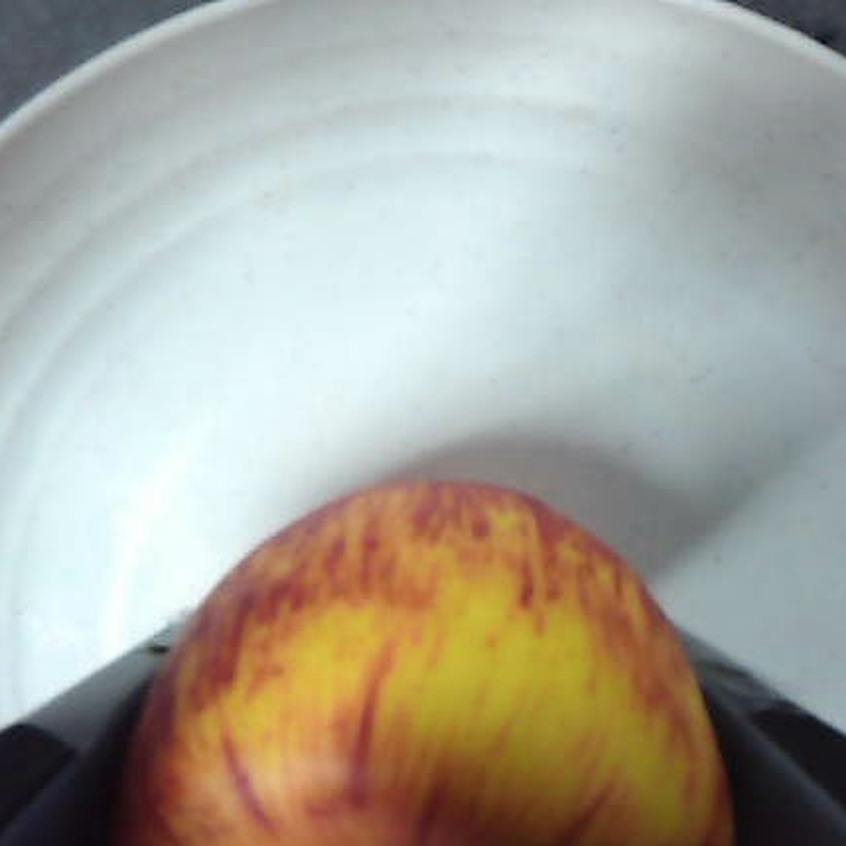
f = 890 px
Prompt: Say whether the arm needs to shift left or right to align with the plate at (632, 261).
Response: right

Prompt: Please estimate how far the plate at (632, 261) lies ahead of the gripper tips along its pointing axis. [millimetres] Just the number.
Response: 15

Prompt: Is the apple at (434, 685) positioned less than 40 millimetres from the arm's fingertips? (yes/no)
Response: no

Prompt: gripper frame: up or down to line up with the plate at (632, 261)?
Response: up

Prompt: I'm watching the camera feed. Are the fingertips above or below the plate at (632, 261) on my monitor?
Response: below

